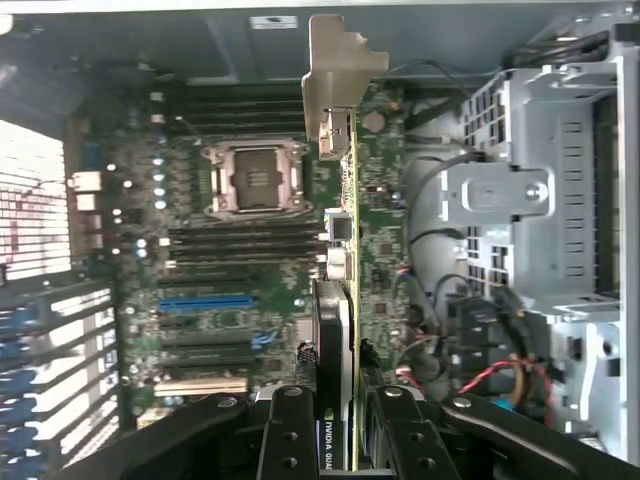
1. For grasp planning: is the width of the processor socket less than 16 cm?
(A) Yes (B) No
(A)
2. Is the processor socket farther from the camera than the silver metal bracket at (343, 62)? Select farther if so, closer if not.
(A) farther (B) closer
(A)
